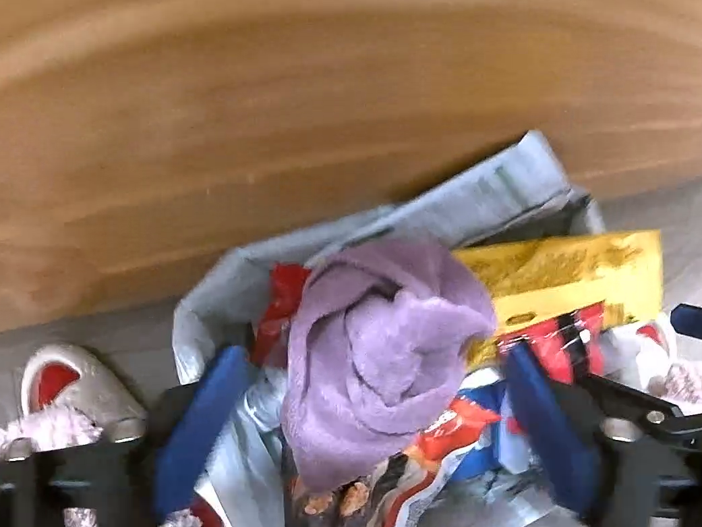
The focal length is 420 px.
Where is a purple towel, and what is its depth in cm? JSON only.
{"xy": [386, 321], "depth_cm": 17.2}
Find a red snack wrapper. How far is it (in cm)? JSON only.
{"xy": [288, 279], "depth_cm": 21.1}
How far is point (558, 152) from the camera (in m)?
0.204
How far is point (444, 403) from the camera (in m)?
0.197
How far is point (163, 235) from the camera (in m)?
0.172
